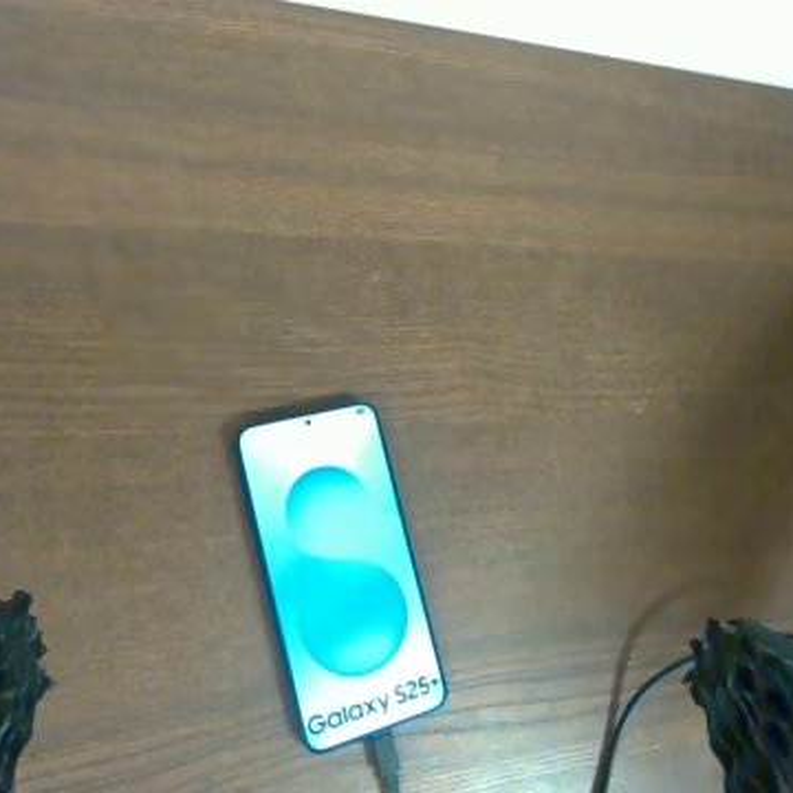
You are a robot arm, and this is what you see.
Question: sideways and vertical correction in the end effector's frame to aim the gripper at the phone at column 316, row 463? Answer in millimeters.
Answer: left: 33, down: 114

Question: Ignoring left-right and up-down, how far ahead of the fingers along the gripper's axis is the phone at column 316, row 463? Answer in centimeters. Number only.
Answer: 23.5

